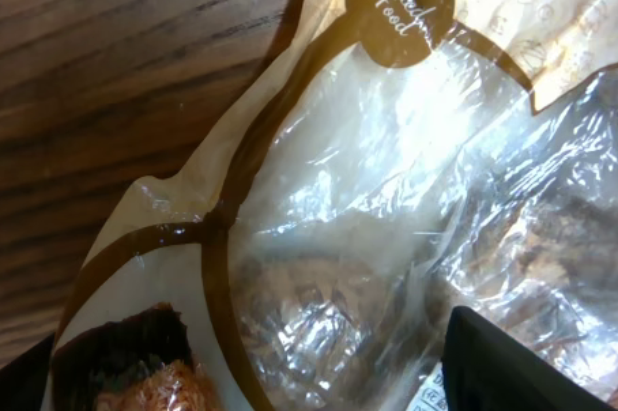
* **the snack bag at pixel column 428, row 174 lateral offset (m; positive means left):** -0.036
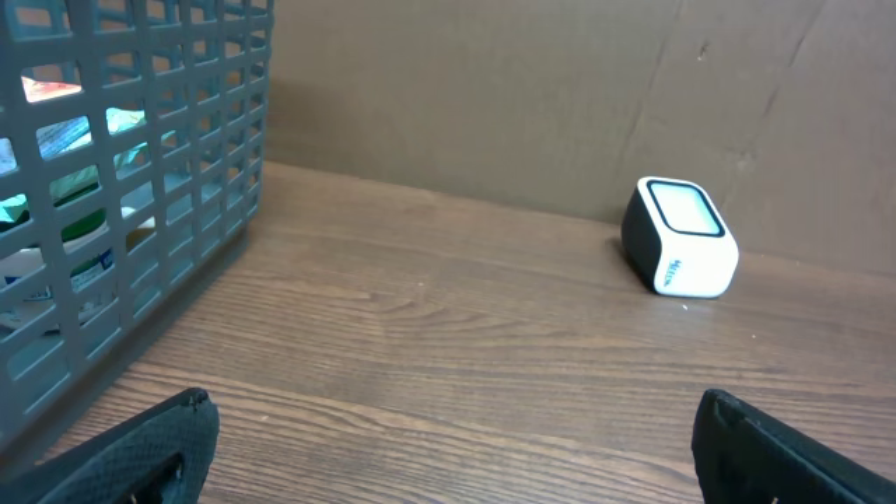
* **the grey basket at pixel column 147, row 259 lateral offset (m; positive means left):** 0.179
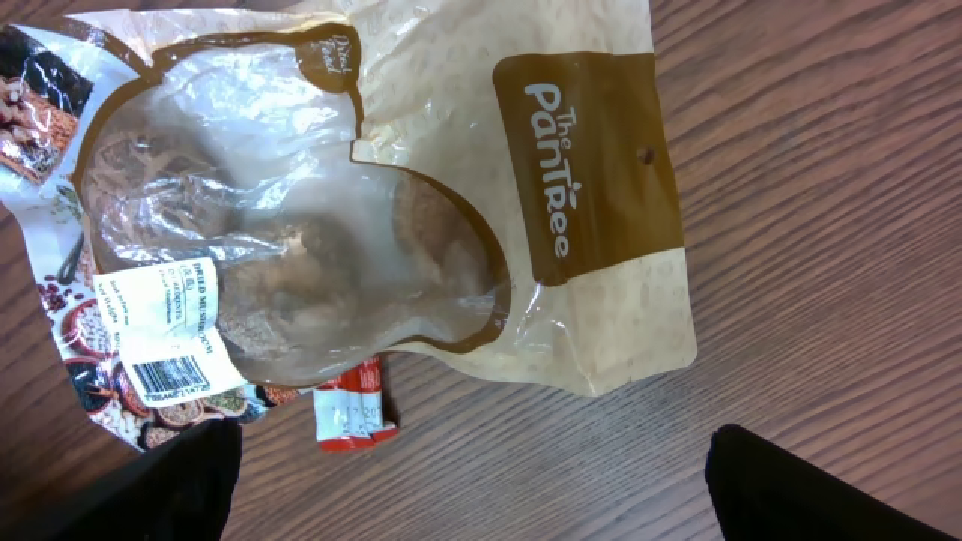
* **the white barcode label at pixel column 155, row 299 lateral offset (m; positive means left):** 0.104
